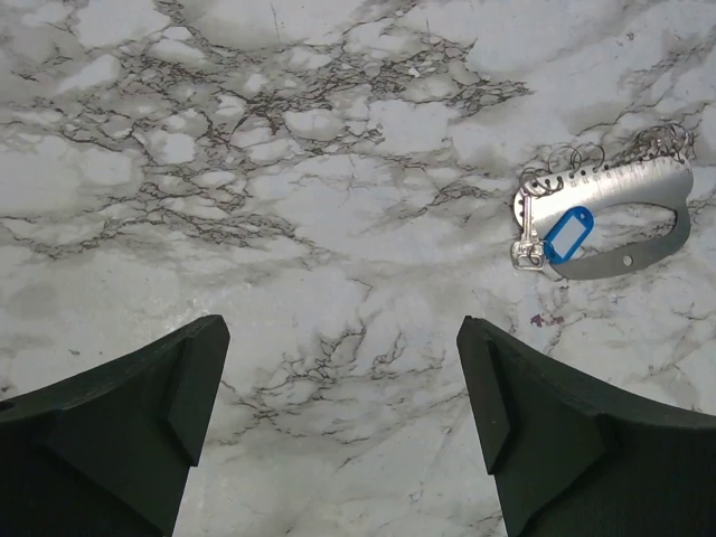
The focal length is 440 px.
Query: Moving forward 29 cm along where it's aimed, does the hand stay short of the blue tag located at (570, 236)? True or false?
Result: false
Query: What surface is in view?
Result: It is a white and grey marble-patterned surface with dark veins.
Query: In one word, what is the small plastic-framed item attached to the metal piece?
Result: Tag
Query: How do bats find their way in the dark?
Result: Many bats use echolocation, making sounds and listening for the echoes.
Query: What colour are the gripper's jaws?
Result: Dark grey or black
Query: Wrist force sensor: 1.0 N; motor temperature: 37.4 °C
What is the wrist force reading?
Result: 1.0 N
